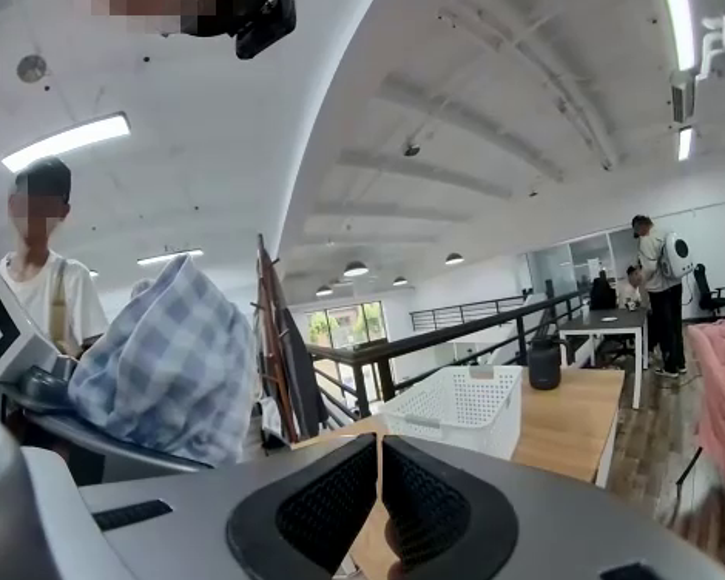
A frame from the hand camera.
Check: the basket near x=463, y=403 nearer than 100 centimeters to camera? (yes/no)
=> yes
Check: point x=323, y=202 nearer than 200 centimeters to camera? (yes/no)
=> no
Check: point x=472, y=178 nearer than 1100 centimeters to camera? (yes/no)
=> yes
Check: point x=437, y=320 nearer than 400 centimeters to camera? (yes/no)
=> no
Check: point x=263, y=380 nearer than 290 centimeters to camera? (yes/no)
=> yes
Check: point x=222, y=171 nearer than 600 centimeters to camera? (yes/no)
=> yes
